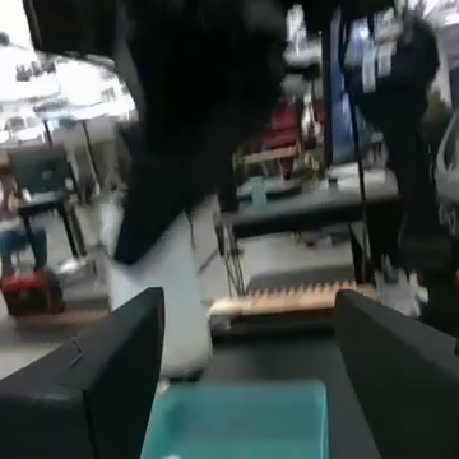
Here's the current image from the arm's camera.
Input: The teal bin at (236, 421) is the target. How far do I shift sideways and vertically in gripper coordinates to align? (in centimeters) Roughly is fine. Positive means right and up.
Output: [1, -29]
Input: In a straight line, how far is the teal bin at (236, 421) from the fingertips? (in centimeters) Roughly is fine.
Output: 39
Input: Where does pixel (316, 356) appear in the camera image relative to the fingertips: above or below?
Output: below
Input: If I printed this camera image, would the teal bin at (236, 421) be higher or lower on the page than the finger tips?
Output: lower
